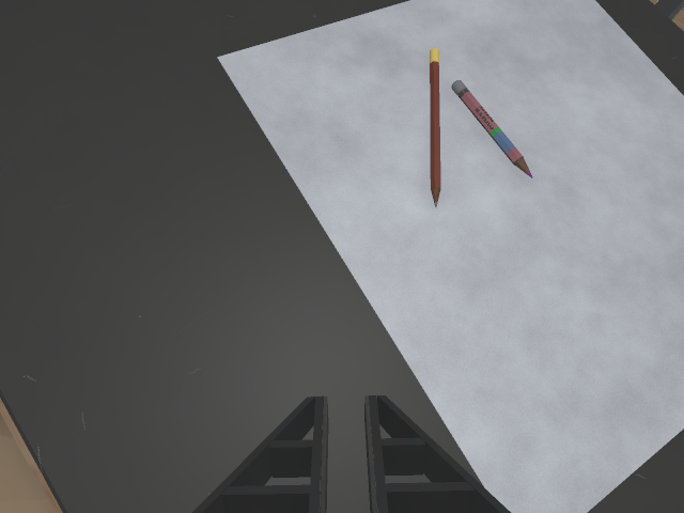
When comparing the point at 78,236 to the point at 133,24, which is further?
the point at 133,24

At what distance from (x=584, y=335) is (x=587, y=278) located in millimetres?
39

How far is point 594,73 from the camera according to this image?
0.416 meters

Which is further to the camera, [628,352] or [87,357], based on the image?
[628,352]

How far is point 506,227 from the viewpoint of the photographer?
33.9cm

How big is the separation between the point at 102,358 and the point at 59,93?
0.170m

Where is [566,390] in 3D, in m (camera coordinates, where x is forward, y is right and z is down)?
(0.301, 0.130, 0.078)

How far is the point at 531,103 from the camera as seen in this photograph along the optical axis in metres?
0.389

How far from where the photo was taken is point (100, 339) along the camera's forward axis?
10.45 inches

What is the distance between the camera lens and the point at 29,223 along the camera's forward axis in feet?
0.927

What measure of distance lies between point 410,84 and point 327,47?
0.066 metres

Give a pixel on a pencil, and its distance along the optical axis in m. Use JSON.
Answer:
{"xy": [435, 125], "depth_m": 0.354}

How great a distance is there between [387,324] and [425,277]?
0.040 meters

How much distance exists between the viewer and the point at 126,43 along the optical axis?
1.127 ft

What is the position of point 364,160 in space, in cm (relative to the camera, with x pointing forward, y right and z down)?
(34.0, 1.5, -6.3)

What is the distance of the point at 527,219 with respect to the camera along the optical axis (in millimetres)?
345

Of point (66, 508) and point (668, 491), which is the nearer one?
point (66, 508)

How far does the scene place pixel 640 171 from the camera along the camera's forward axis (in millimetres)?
382
